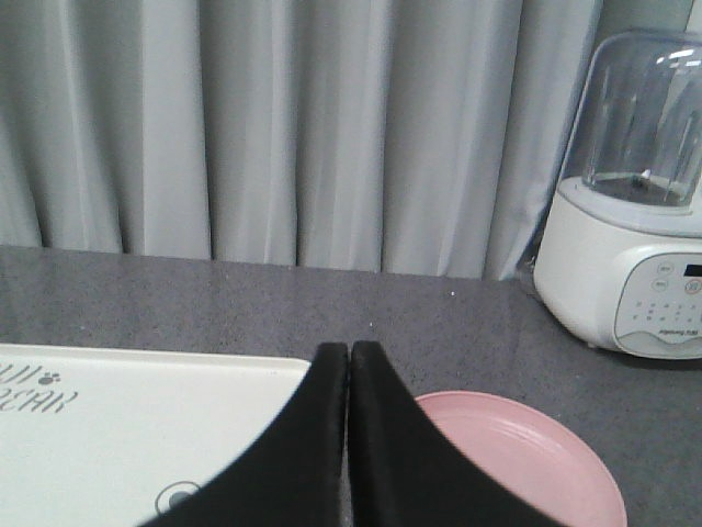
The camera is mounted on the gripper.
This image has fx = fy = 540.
Q1. Camera distance of the spot at column 498, row 332?
A1. 68.3 centimeters.

Q2. Give the range difference of the spot at column 414, row 243 relative to the spot at column 275, row 26.
A2. 14.6 centimeters.

Q3. Which is the closer of the two, the spot at column 482, row 462 or the spot at column 282, row 159?
A3. The spot at column 482, row 462.

Q4. The spot at column 193, row 315 is how far from the camera?
A4. 66.7 centimeters.

Q5. Find the distance between the spot at column 275, row 26 and the spot at column 193, row 315.
A5. 36.8 centimeters.

Q6. Tell me how far into the scene the spot at column 644, row 262 sits, measured from the camera.
A6. 57.4 centimeters.

Q7. Work out how far the spot at column 414, row 243 is from the spot at column 498, row 332.
A7. 19.5 centimeters.

